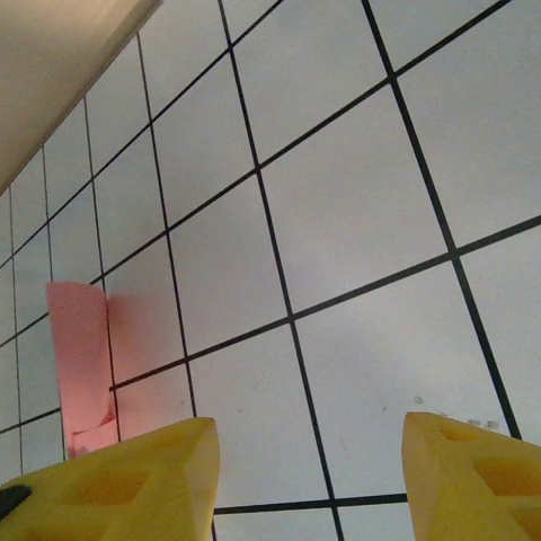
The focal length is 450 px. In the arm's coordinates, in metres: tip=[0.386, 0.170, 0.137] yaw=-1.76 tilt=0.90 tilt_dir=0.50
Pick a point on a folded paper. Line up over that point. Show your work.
Folded paper: at (79, 349)
Spot straight below the gripper: (491, 396)
Offset right in the image ≈ -0.315 m
Offset up in the image ≈ 0.027 m
Image right, in the arm's axes = (cos(yaw), sin(yaw)) = (cos(-1.76), sin(-1.76)) = (-0.188, -0.982)
Image up, in the arm's axes = (-sin(yaw), cos(yaw)) = (0.982, -0.188)
Move = offset right × image right + offset up × image up = -0.315 × (-0.188, -0.982) + 0.027 × (0.982, -0.188) = (0.086, 0.304) m
Target = tip + move = (0.386, 0.170) + (0.086, 0.304) = (0.472, 0.474) m
Length of the move = √(0.086² + 0.304²) = 0.316 m
Lined up already (within 0.02 m)? 0.316 ≥ 0.02, so no
